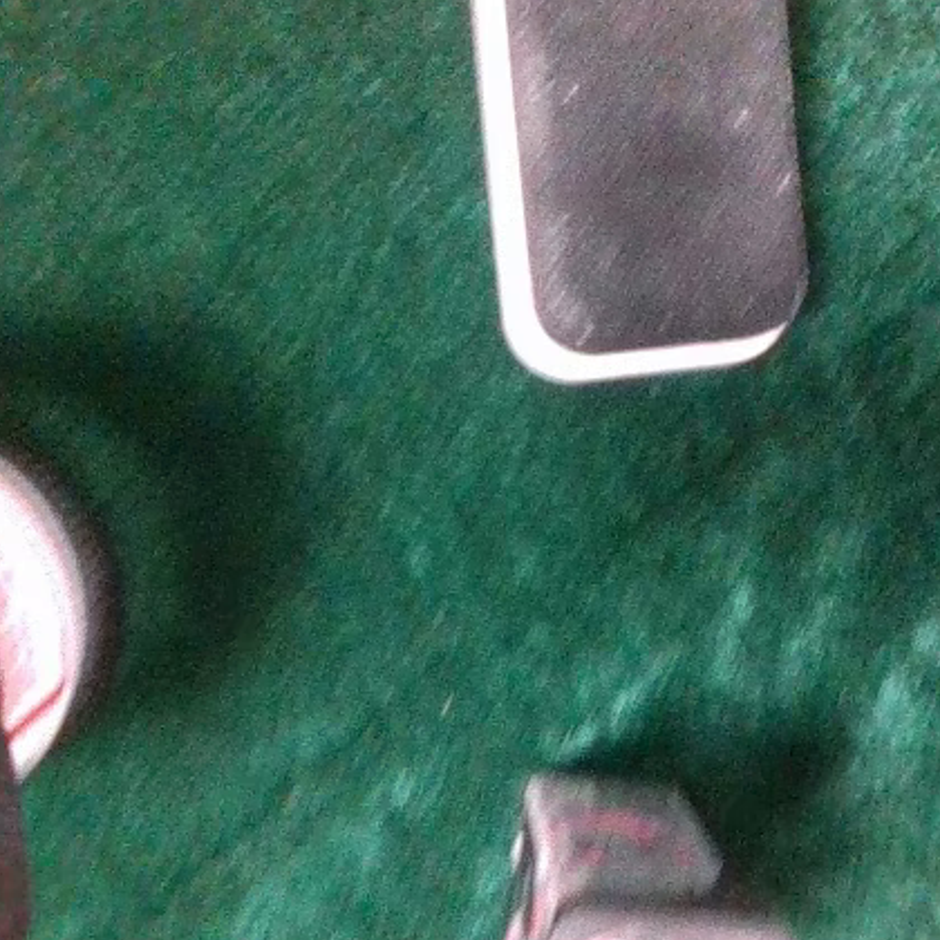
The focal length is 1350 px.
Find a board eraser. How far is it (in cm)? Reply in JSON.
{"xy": [632, 57], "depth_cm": 25.9}
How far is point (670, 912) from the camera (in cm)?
23.1
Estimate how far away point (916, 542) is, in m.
0.303
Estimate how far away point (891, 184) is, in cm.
29.5
